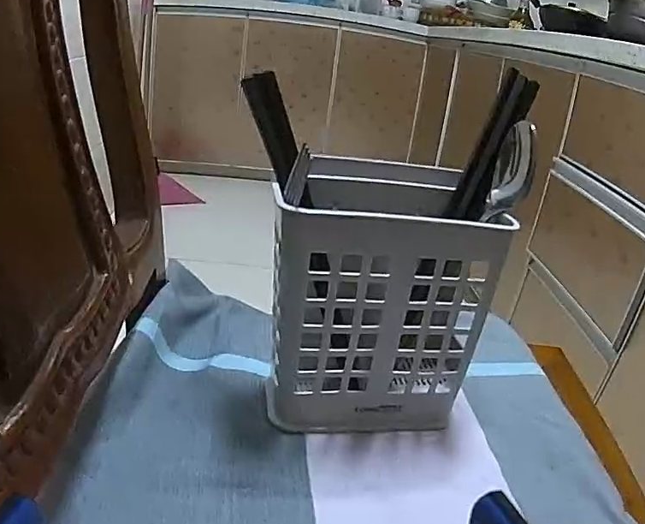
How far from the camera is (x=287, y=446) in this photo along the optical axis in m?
0.33

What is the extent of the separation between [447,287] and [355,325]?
6.1 centimetres

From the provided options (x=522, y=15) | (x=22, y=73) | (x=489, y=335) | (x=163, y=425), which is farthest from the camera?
(x=522, y=15)

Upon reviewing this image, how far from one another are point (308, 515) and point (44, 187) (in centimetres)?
22.9

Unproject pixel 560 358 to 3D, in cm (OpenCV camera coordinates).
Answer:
(23.9, 8.6, 47.9)

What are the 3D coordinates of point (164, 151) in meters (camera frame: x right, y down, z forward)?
(-0.683, -0.508, 2.237)

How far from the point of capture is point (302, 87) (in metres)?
2.15

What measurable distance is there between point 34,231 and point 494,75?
149.6 cm

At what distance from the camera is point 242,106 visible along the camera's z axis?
7.127 ft

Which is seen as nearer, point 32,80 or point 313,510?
point 32,80

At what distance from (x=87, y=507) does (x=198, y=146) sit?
2.14m

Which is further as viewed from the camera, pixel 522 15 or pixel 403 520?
pixel 522 15

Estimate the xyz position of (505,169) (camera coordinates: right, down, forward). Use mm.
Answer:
(121, -63, 332)

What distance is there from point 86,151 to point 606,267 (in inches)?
34.96

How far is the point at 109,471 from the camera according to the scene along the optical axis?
0.908 ft

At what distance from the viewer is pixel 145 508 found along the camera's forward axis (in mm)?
260

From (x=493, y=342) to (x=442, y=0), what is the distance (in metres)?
2.00

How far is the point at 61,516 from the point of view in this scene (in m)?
0.23

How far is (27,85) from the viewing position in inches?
8.41

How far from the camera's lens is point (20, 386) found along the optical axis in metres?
0.19

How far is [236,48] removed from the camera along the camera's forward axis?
6.772 feet

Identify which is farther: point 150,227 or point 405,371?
point 150,227

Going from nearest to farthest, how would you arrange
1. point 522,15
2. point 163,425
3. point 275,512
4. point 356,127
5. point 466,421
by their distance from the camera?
point 275,512 → point 163,425 → point 466,421 → point 522,15 → point 356,127
